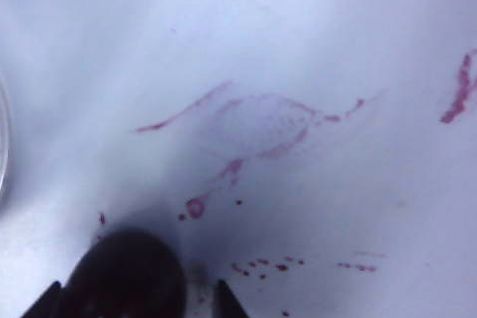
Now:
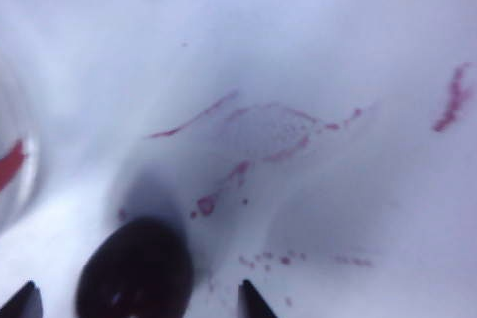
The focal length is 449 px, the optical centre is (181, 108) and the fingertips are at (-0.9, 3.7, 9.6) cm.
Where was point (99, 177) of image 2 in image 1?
[77, 178]
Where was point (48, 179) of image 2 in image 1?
[21, 181]
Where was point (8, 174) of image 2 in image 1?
out of view
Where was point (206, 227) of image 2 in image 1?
[195, 232]
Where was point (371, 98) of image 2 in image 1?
[374, 88]
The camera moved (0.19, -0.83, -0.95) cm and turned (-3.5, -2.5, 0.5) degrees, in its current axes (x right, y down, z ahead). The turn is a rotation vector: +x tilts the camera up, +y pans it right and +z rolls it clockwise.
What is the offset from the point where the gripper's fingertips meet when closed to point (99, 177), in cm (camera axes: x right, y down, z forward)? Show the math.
In image 1: (77, 178)
Lens distortion: small
With the camera's turn undone = (77, 178) rotated by (3.5, 2.5, -0.5) degrees = (99, 150)
Parallax in y = 150 - 177 = -27 px
Pixels from centre = 150 - 108 = 42 px
Depth = (focal length * move down - pixels from centre * move ahead) / parallax = (449 * (-0.83) - 42 * (-0.95)) / (-27) = (-372.67 - (-39.9)) / (-27) = -332.77 / (-27) = 12.3 cm
Right of the camera = (x - centre x) * depth / focal length = (99 - 181) * 12.3 / 449 = -2.2 cm
Down from the camera = (y - centre y) * depth / focal length = (177 - 108) * 12.3 / 449 = 1.9 cm
From the fingertips = (right, down, depth) - fingertips = (-2.2, 1.9, 12.3) - (-0.9, 3.7, 9.6) = (-1.3, -1.8, 2.7) cm
Between the fingers? no
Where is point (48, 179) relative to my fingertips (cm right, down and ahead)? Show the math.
In image 1: (21, 181)
Lens distortion: small
With the camera's turn undone = (21, 181) rotated by (3.5, 2.5, -0.5) degrees = (44, 154)
Parallax in y = 154 - 179 = -25 px
Pixels from centre = 154 - 108 = 46 px
Depth = (focal length * move down - pixels from centre * move ahead) / parallax = (449 * (-0.83) - 46 * (-0.95)) / (-25) = (-372.67 - (-43.7)) / (-25) = -328.97 / (-25) = 13.2 cm
Right of the camera = (x - centre x) * depth / focal length = (48 - 181) * 13.2 / 449 = -3.9 cm
Down from the camera = (y - centre y) * depth / focal length = (179 - 108) * 13.2 / 449 = 2.1 cm
From the fingertips = (right, down, depth) - fingertips = (-3.9, 2.1, 13.2) - (-0.9, 3.7, 9.6) = (-3.0, -1.6, 3.6) cm
Between the fingers? no
